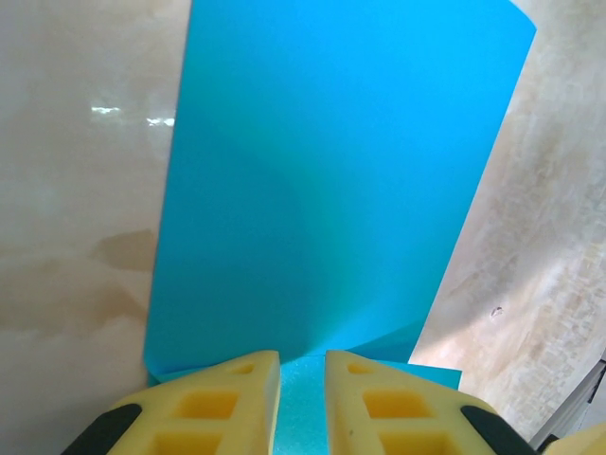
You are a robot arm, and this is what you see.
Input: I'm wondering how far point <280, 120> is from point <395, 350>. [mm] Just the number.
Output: 90
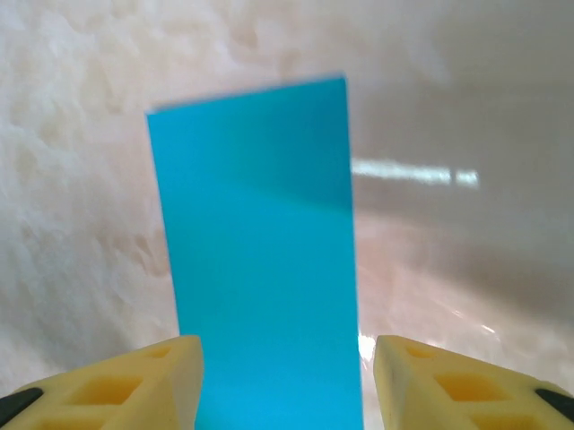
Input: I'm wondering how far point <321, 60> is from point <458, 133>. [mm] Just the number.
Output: 51
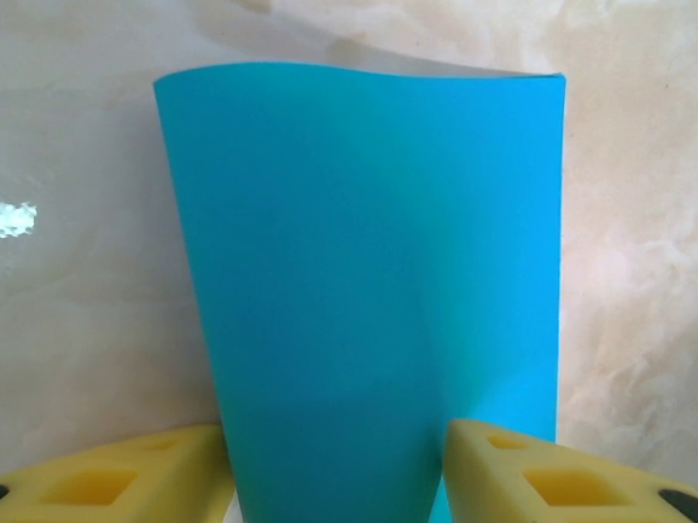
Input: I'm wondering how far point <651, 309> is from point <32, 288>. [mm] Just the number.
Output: 149
